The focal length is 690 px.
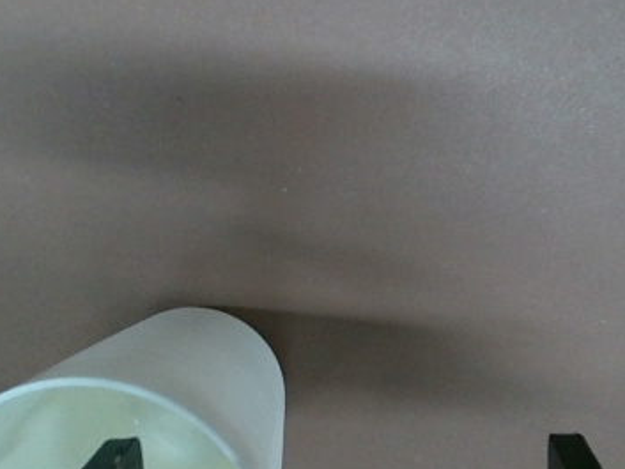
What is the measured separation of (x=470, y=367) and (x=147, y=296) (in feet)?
0.345

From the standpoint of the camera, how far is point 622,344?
8.30 inches

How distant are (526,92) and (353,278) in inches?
3.09

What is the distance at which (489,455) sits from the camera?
0.732 feet

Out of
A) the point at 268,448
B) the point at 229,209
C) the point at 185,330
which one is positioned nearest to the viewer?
the point at 268,448

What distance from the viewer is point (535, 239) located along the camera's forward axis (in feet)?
0.682

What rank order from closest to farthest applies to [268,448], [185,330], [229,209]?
1. [268,448]
2. [185,330]
3. [229,209]

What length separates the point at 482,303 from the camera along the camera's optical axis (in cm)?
21.4

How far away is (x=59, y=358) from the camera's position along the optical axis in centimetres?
23.4

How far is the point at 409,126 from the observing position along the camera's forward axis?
20.6 cm

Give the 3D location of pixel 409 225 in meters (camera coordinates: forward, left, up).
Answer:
(0.212, -0.030, 0.003)

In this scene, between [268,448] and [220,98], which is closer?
[268,448]

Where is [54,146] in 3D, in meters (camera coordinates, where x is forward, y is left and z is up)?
(0.220, 0.079, 0.028)

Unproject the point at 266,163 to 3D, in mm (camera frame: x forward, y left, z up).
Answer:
(213, 14, 22)

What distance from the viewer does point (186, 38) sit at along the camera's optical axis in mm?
209

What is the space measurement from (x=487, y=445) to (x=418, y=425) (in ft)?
0.077

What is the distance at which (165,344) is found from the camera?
0.587 feet

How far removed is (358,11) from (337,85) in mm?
23

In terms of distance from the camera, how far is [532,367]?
0.216 meters

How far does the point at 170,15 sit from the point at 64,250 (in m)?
0.081

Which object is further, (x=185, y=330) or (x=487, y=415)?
(x=487, y=415)

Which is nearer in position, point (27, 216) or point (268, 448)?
point (268, 448)

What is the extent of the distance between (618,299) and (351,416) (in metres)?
0.094
